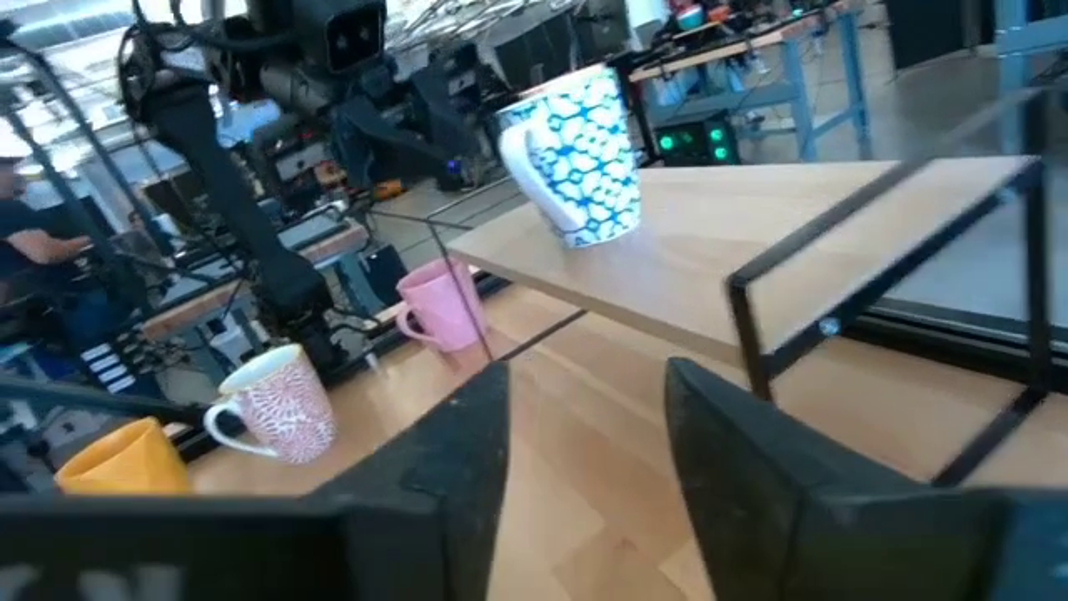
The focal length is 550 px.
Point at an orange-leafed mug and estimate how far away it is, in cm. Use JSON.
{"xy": [130, 464], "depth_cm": 50.8}
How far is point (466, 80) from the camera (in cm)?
40.8
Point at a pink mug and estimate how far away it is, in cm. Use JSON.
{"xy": [428, 291], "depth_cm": 63.3}
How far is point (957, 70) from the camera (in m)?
3.85
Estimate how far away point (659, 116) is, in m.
3.78
